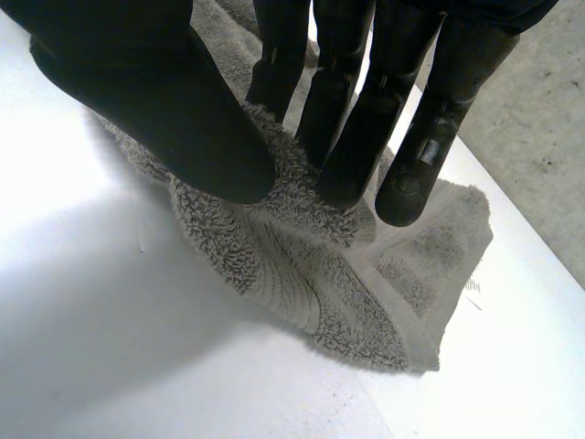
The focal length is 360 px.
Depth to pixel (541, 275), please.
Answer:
about 51.2 cm
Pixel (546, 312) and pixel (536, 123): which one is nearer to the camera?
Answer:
pixel (546, 312)
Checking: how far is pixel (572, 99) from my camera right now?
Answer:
about 53.0 cm
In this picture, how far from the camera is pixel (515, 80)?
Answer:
about 57.2 cm
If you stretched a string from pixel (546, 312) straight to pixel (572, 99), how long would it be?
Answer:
about 31.8 cm
